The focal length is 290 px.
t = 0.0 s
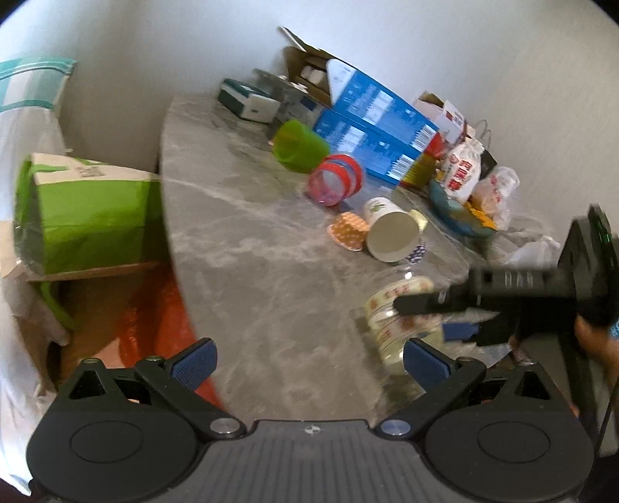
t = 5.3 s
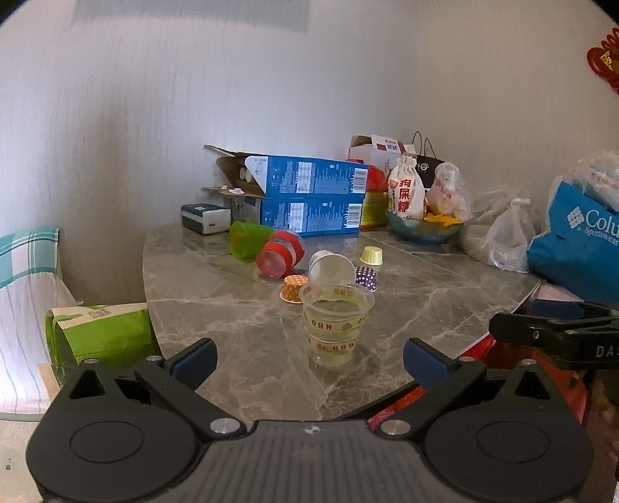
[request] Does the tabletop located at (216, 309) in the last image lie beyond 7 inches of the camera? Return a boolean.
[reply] True
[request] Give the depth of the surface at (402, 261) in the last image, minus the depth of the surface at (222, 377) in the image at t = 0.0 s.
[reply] 18.2 inches
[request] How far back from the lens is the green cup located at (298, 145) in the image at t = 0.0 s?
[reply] 16.6 inches
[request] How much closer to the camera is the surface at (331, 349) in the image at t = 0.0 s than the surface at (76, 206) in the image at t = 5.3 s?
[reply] 14.9 inches
